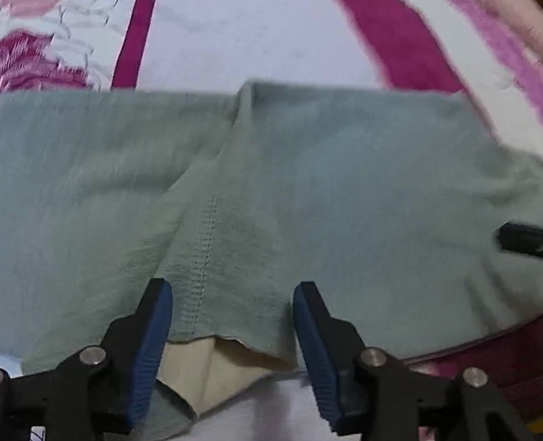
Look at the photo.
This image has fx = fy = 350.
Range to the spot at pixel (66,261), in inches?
5 in.
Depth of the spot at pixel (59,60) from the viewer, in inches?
About 7 in.
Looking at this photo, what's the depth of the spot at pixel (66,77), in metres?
0.17 m or so.
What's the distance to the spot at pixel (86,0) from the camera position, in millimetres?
204 mm.
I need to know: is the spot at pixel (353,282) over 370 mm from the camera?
no
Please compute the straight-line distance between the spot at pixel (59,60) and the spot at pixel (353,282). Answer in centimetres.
Just about 22 cm.
